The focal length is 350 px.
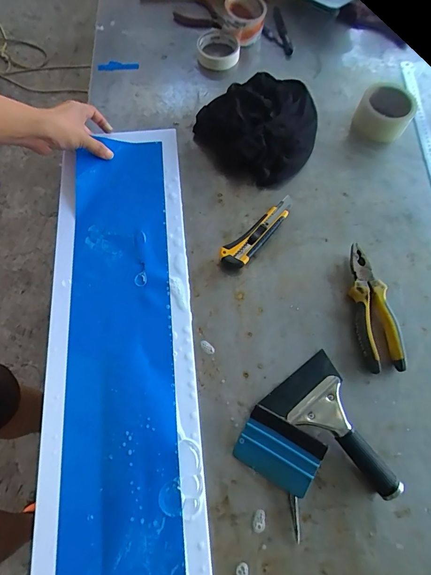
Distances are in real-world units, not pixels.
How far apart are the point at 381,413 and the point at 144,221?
442 mm

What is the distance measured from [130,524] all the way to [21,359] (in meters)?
0.99

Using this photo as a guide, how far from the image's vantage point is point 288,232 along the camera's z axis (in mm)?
573

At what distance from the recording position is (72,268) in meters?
0.54

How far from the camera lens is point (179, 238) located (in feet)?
1.84

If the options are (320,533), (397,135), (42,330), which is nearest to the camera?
(320,533)

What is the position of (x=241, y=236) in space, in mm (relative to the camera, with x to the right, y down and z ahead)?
(41, -80, 557)

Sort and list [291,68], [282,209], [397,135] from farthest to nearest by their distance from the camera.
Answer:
[291,68] > [397,135] > [282,209]

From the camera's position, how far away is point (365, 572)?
401mm

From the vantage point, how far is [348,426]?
17.05 inches

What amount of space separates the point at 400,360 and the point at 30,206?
1.47m

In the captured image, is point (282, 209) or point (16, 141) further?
point (282, 209)

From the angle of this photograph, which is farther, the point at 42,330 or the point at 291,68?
the point at 42,330

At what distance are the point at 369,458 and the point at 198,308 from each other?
0.948ft

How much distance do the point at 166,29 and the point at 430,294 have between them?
0.74 m

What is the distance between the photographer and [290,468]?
42.9cm

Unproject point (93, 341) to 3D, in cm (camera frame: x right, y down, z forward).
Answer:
(-17.1, 7.6, 49.3)

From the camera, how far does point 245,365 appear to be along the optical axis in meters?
0.49

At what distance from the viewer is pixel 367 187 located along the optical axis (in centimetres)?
60.8

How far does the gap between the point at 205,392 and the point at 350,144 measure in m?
0.51

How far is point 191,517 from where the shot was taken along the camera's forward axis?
0.41 m

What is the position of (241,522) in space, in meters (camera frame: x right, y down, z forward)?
(0.031, 0.280, 0.421)

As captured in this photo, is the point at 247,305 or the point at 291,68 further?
the point at 291,68
